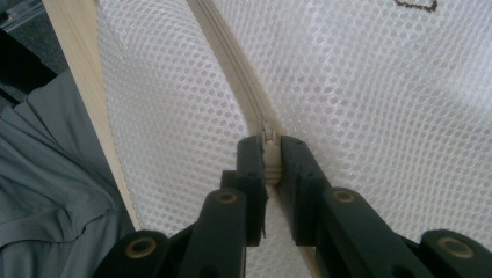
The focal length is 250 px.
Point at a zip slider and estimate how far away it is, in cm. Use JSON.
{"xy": [270, 138], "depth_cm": 10.3}
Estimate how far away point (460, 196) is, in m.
0.118
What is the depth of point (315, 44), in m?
0.118
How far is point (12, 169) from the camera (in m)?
0.220
